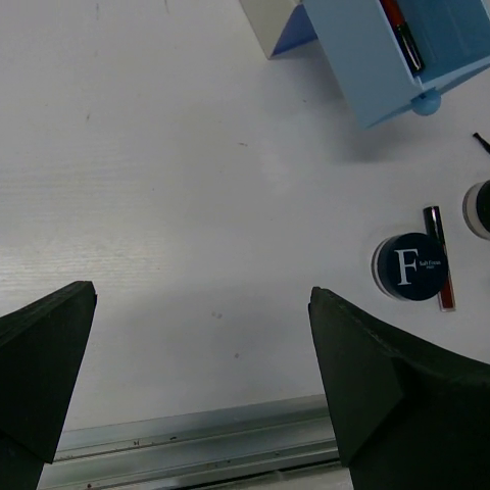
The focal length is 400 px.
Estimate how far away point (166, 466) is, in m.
0.34
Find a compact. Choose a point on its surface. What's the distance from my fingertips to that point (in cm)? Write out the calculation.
Where the fingertips would meet: at (199, 293), depth ≈ 14.9 cm
Compact: at (409, 262), depth ≈ 36.5 cm
Ahead = object depth - fingertip depth = 36.5 - 14.9 = 21.6 cm
Right of the fingertips ≈ 18.4 cm
Down from the fingertips ≈ -0.4 cm
Distance = √(ahead² + right² + down²) = √(21.6² + 18.4² + (-0.4)²) = 28.4 cm
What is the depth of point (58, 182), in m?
0.35
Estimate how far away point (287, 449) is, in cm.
36.2
